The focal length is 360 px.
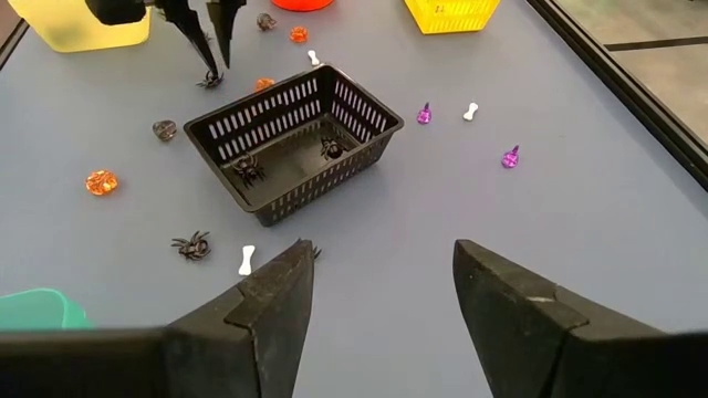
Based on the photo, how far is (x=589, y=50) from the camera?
46.5cm

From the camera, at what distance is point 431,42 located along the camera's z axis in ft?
1.590

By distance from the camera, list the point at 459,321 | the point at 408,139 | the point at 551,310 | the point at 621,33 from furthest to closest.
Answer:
the point at 621,33
the point at 408,139
the point at 459,321
the point at 551,310

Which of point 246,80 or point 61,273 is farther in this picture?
point 246,80

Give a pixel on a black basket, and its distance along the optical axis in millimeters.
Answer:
(294,139), 364 millimeters

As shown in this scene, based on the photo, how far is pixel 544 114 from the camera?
407mm

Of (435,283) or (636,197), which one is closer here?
(435,283)

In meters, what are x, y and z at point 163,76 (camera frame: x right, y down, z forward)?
(-0.219, -0.142, 0.421)

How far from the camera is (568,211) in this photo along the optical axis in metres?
0.329

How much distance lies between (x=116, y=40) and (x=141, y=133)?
16.9 cm

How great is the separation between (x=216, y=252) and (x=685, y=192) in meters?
0.438

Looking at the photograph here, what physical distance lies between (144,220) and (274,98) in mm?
156

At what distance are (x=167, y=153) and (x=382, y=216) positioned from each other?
21.7 cm

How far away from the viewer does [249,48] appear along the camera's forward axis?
1.513ft

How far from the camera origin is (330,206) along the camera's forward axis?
0.323 metres

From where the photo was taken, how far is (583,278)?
0.291m

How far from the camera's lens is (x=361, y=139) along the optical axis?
1.179 feet

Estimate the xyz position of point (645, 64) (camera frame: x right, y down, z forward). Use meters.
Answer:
(1.604, -0.725, 1.947)
